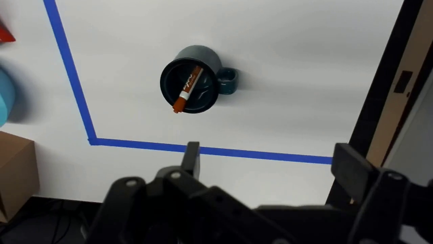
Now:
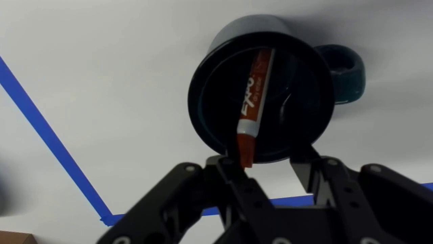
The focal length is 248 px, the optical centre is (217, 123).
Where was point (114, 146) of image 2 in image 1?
[112, 92]
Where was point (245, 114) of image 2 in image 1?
[184, 89]
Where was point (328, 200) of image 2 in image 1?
on the gripper
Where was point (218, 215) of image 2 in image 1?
[164, 151]
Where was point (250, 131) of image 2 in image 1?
[184, 97]
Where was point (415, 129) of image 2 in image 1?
[273, 121]
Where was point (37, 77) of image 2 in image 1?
[79, 42]
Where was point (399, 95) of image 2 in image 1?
[265, 101]
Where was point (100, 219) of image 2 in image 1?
[88, 139]
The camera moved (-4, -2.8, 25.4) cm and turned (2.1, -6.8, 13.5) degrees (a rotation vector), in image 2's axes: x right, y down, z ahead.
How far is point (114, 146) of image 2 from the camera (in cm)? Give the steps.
Match in image 1: (112, 92)
Lens distortion: small
Corrected for the turn = (112, 92) rotated by (-2.1, 6.8, -13.5) degrees = (142, 123)
Shift in x = 142 - 114 = 28 px
Pixels from centre = 142 - 217 = -75 px
Depth = (focal length * move right - pixels from centre * move ahead) / shift = (248 * (-4) - (-75) * 25.4) / 28 = (-992 - (-1905)) / 28 = 913 / 28 = 32.6 cm
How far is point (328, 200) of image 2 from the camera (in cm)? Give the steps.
Match in image 1: it moves with the camera, so can't triangulate
Depth by eye: about 10.0 cm
